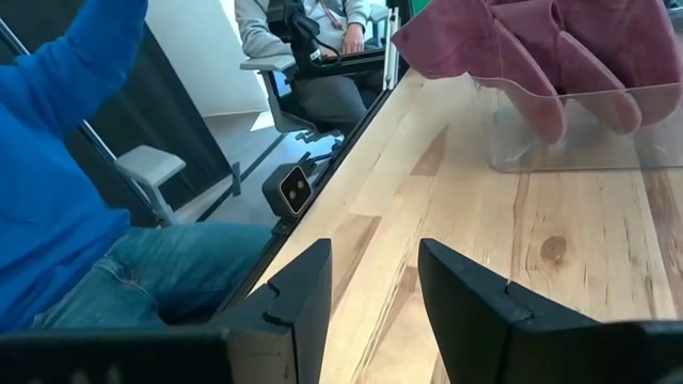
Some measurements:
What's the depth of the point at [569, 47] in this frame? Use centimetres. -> 26.4 centimetres
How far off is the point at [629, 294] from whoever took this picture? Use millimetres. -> 228 millimetres
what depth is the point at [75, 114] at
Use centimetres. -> 63.1 centimetres
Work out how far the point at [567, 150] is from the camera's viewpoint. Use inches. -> 13.0 inches
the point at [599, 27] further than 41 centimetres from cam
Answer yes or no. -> No
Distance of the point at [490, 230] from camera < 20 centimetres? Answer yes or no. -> No
